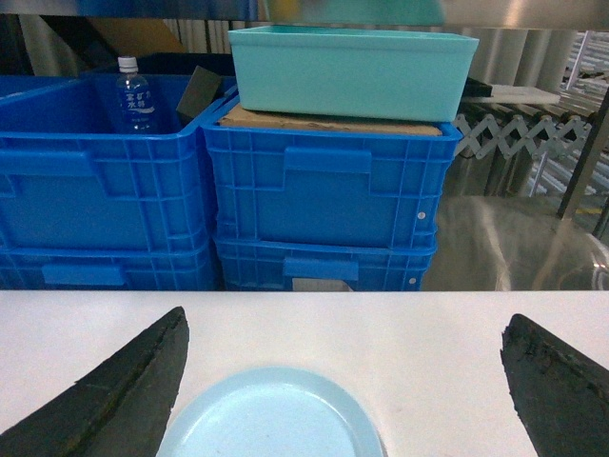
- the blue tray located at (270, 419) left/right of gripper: Left.
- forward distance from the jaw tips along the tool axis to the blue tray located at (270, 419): 0.14 metres.
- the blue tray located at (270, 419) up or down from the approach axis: Down.
